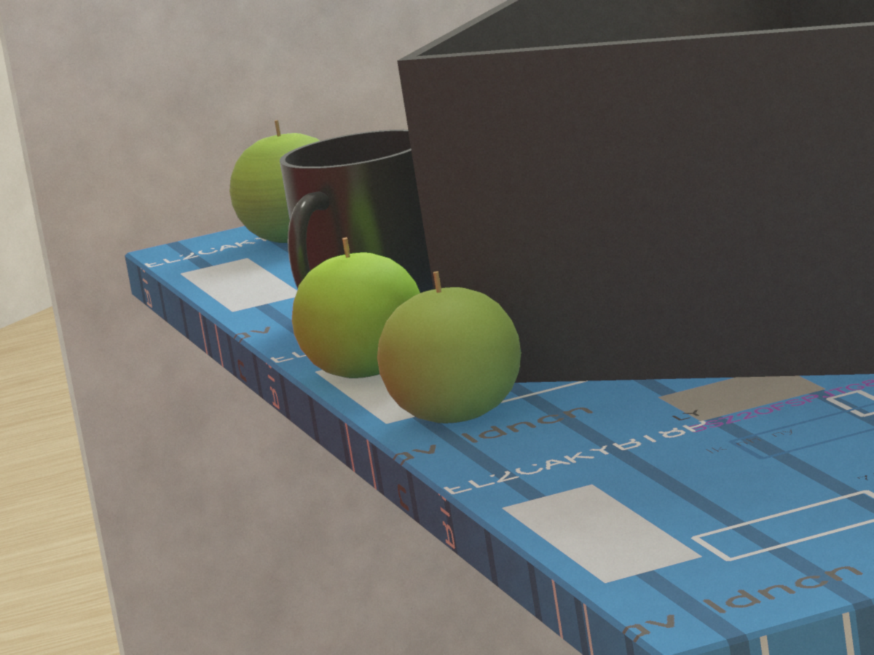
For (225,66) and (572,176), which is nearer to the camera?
(572,176)

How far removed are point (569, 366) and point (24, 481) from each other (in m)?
2.775

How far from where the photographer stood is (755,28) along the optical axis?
6.564ft

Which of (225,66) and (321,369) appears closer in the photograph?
(321,369)

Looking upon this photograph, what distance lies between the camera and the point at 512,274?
1.540 meters

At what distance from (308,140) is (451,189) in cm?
39.2

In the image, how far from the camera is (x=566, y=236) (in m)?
1.521

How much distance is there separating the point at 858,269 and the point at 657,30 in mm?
409

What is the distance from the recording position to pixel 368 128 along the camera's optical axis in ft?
7.411

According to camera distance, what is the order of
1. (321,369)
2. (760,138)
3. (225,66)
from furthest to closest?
1. (225,66)
2. (321,369)
3. (760,138)

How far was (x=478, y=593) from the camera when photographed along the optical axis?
2.364 m

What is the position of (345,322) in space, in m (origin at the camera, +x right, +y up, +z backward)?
(-0.047, 0.003, -1.575)

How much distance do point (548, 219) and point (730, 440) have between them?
0.564 ft

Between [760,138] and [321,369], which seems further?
[321,369]

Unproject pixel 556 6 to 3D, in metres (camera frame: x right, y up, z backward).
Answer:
(0.066, 0.178, -1.698)

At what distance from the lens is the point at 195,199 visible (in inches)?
87.66

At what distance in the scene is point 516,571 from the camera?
1.323 meters

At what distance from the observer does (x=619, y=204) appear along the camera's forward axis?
59.23 inches

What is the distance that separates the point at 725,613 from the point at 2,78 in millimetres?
4009

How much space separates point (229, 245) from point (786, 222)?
1.863 feet

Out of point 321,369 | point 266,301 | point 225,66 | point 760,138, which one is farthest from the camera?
point 225,66

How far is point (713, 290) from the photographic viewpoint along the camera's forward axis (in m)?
1.498

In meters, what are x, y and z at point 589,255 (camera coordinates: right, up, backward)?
(0.075, 0.036, -1.519)
